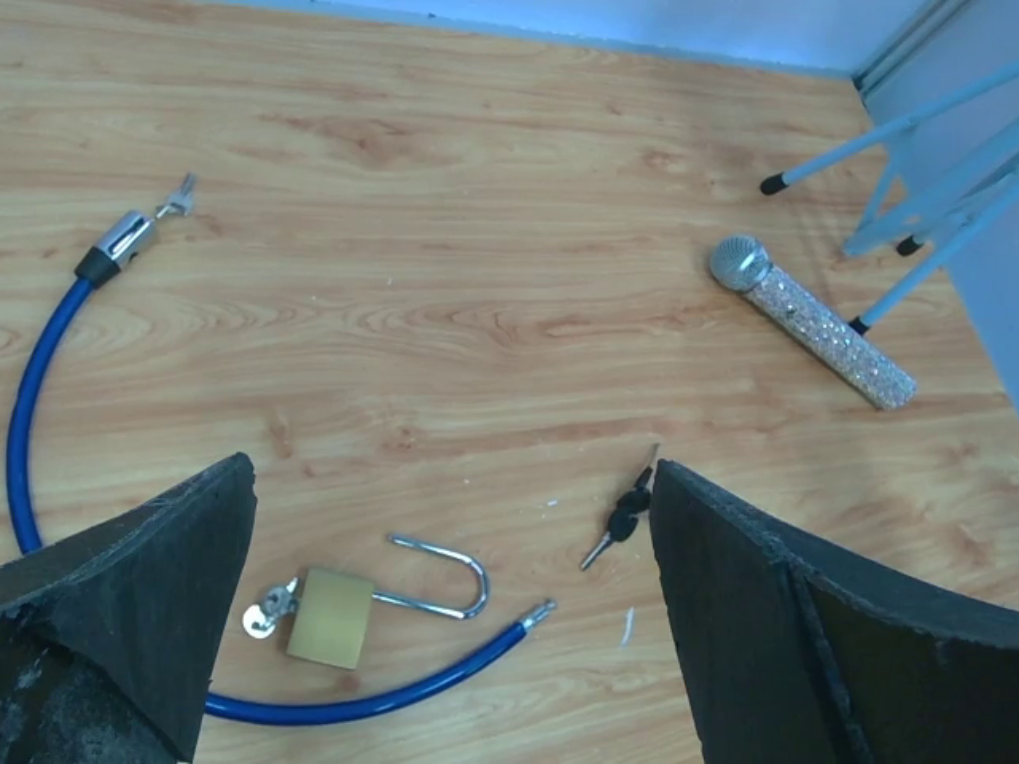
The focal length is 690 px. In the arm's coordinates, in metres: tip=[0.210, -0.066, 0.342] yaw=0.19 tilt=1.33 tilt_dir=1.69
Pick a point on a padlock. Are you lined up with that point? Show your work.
Padlock: pixel (328, 605)
Going straight down, the gripper lands at: (303, 619)
Offset right in the picture ≈ 0.015 m
Offset up in the picture ≈ 0.009 m
Picture right, in the arm's axes = (cos(yaw), sin(yaw)) = (cos(0.19), sin(0.19)) = (0.982, 0.189)
Picture up, in the arm's axes = (-sin(yaw), cos(yaw)) = (-0.189, 0.982)
Move = offset right · picture right + offset up · picture up = 0.015 · (0.982, 0.189) + 0.009 · (-0.189, 0.982) = (0.013, 0.012) m
Target = tip + move = (0.210, -0.066) + (0.013, 0.012) = (0.223, -0.054) m
Length of the move = √(0.013² + 0.012²) = 0.018 m
Lined up (within 0.02 m)? 0.018 < 0.02, so yes
